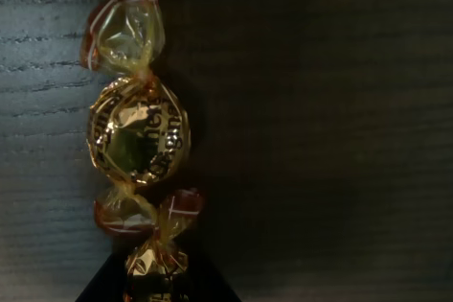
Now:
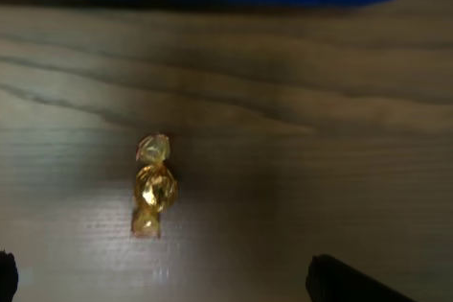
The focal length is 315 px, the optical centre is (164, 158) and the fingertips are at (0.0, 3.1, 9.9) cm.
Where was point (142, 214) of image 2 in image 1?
[112, 193]
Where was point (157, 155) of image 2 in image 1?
[135, 51]
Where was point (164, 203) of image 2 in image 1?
[159, 169]
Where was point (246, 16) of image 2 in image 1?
out of view
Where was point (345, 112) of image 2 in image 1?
out of view
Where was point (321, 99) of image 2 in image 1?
out of view
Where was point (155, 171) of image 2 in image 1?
[131, 92]
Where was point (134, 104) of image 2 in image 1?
out of view
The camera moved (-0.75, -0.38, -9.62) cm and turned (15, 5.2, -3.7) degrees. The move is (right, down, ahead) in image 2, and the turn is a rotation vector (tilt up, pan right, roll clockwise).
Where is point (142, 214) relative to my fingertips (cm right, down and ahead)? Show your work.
Match in image 1: (112, 193)
Lens distortion: small
Without the rotation = (112, 193) rotated by (-15, -5.2, 3.7) degrees = (72, 278)
Parallax in x = 72 - 142 = -70 px
Pixels from centre = 72 - 164 = -92 px
Depth = (focal length * move right - pixels from centre * move ahead) / parallax = (315 * (-0.75) - (-92) * (-9.62)) / (-70) = (-236.25 - 885.04) / (-70) = -1121.29 / (-70) = 16.0 cm
Right of the camera = (x - centre x) * depth / focal length = (142 - 164) * 16.0 / 315 = -1.1 cm
Down from the camera = (y - centre y) * depth / focal length = (214 - 158) * 16.0 / 315 = 2.8 cm
Offset = (right, down, depth) - fingertips = (-1.1, 2.8, 16.0) - (0.0, 3.1, 9.9) = (-1.1, -0.3, 6.1) cm
Between the fingers? no
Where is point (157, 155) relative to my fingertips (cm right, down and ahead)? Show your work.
Match in image 1: (135, 51)
Lens distortion: small
Without the rotation = (135, 51) rotated by (-15, -5.2, 3.7) degrees = (112, 134)
Parallax in x = 112 - 157 = -45 px
Pixels from centre = 112 - 164 = -52 px
Depth = (focal length * move right - pixels from centre * move ahead) / parallax = (315 * (-0.75) - (-52) * (-9.62)) / (-45) = (-236.25 - 500.24) / (-45) = -736.49 / (-45) = 16.4 cm
Right of the camera = (x - centre x) * depth / focal length = (157 - 164) * 16.4 / 315 = -0.4 cm
Down from the camera = (y - centre y) * depth / focal length = (155 - 158) * 16.4 / 315 = -0.2 cm
Offset = (right, down, depth) - fingertips = (-0.4, -0.2, 16.4) - (0.0, 3.1, 9.9) = (-0.4, -3.3, 6.5) cm
Between the fingers? no
